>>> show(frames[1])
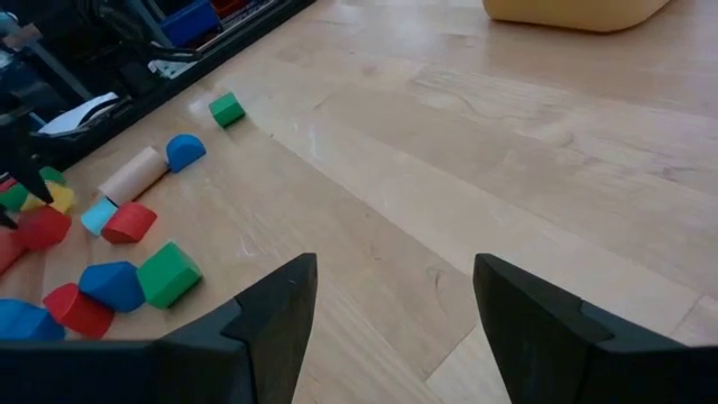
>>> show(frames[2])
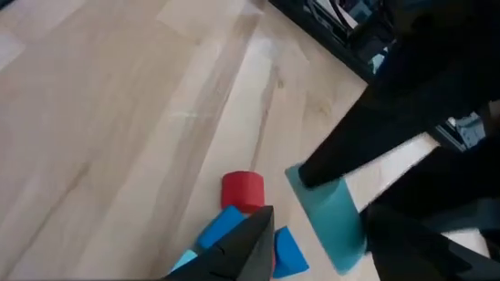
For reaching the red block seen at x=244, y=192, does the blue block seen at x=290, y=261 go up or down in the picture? up
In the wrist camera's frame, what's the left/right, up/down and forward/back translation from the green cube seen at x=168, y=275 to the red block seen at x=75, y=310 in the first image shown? 5.9 cm to the left, then 2.2 cm down, then 0.2 cm forward
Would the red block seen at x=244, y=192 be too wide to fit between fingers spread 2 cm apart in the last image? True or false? true
